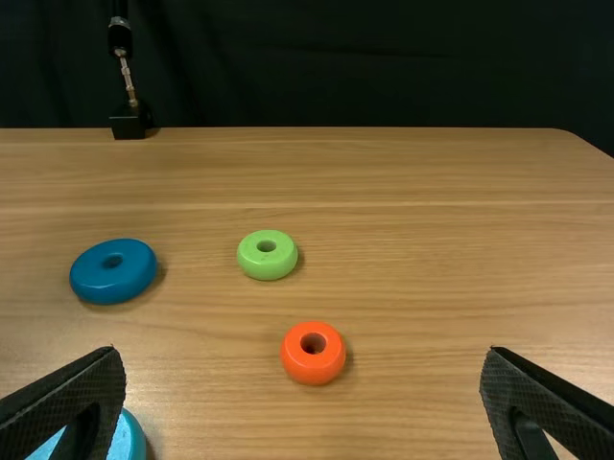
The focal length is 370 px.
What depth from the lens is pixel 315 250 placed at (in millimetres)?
353

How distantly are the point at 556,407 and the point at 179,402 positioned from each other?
21.9 centimetres

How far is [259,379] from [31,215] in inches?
12.73

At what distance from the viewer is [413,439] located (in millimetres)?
215

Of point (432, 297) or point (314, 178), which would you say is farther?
point (314, 178)

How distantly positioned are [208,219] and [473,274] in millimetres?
262

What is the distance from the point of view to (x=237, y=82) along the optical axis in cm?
67.8

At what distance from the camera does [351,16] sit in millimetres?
608

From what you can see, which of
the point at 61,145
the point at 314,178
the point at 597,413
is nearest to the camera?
the point at 597,413

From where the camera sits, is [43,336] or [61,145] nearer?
[43,336]

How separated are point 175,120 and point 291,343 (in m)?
0.61

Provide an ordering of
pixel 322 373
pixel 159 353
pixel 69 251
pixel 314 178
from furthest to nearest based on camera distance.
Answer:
1. pixel 314 178
2. pixel 69 251
3. pixel 159 353
4. pixel 322 373

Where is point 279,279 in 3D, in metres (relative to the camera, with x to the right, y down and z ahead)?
(-0.018, 0.041, 0.321)

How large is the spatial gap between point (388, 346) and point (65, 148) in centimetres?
51.9

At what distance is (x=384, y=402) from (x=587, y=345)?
0.534 feet

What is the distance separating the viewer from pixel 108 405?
89mm

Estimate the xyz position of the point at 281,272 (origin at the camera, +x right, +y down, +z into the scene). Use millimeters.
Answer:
(-16, 35, 316)

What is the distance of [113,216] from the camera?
0.40 meters

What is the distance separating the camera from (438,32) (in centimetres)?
61.4

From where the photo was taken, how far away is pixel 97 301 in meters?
0.29

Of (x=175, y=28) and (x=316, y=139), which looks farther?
(x=175, y=28)

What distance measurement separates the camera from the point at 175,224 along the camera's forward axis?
385 mm

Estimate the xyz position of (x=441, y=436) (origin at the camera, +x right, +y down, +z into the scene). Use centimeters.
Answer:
(8.3, 12.1, 21.7)
